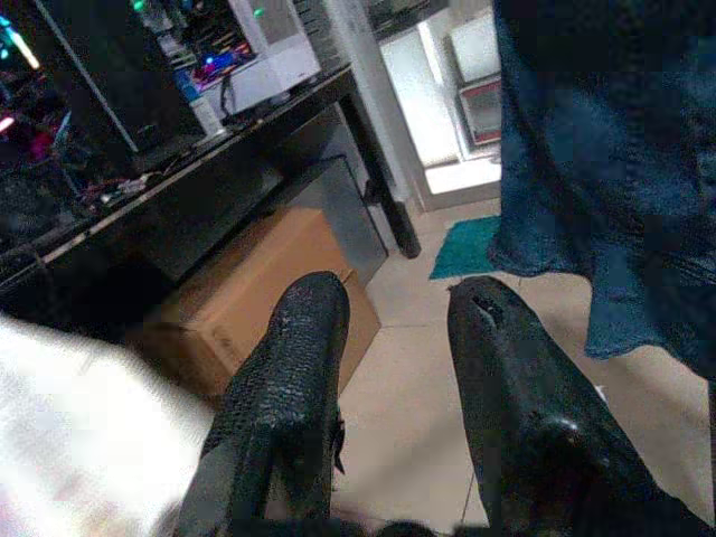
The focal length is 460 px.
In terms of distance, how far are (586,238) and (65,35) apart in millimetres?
856

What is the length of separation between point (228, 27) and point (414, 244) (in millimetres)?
840

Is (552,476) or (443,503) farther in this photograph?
(443,503)

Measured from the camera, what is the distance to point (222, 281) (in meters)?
1.010

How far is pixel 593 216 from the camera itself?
1.342 ft

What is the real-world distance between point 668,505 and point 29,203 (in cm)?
105.4

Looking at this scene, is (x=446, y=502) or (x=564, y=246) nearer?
(x=564, y=246)

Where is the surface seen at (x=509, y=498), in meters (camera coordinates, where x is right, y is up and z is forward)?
(0.022, -0.034, 0.067)

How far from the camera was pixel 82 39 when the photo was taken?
2.533ft

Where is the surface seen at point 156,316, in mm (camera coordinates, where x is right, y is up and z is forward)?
(-444, -103, 987)

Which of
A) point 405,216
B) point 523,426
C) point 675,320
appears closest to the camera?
point 523,426

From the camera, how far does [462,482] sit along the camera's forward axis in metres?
0.840

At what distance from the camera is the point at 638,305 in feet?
1.354

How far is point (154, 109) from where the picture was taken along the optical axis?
2.791 feet

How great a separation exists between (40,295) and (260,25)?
759mm

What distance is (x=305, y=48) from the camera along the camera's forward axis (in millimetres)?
1164

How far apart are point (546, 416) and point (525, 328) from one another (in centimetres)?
1.7

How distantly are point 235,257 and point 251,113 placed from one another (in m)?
0.365

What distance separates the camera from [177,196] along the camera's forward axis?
84.6cm

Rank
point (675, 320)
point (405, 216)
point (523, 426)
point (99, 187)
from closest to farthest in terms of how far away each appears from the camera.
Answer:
point (523, 426) < point (675, 320) < point (99, 187) < point (405, 216)

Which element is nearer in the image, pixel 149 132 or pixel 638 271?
pixel 638 271

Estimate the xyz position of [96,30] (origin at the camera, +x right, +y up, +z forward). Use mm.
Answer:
(-459, 416, 789)

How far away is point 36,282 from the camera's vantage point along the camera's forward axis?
65.4 cm
